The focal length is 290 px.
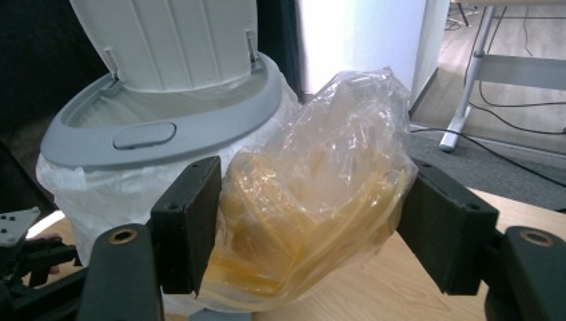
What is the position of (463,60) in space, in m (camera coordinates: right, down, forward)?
(1.535, -0.839, 2.437)

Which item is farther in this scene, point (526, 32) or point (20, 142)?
point (526, 32)

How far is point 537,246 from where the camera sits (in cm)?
6.0

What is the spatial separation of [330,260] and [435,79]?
8.197 feet

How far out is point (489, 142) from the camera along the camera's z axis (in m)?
1.54

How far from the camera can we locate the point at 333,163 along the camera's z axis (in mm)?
88

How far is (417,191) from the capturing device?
8.3 cm

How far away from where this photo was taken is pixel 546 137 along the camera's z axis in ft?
5.02

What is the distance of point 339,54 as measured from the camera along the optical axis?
1787 millimetres

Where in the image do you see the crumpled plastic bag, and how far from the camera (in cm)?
(319, 194), 8.4 cm

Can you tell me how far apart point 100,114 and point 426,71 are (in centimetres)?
203.2

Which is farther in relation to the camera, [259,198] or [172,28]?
[172,28]

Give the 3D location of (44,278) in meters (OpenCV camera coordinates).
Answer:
(-0.281, 0.140, 0.341)

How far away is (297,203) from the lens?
0.269 ft

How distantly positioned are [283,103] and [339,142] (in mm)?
145

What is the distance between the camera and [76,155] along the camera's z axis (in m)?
0.19

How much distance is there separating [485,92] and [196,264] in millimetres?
2405

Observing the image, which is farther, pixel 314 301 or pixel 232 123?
pixel 314 301
